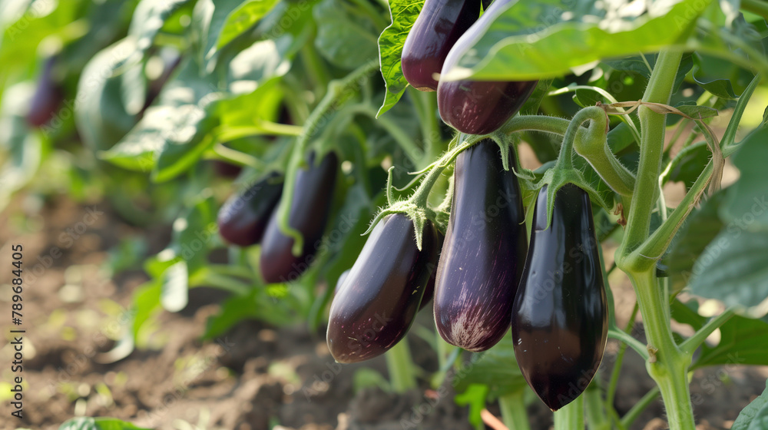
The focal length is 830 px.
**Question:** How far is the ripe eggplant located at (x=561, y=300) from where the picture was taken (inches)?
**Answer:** 23.0

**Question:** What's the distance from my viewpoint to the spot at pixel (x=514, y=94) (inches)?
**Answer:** 22.8

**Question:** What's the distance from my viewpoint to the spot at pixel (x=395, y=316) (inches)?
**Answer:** 25.9

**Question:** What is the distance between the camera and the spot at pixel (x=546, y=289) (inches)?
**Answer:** 22.9

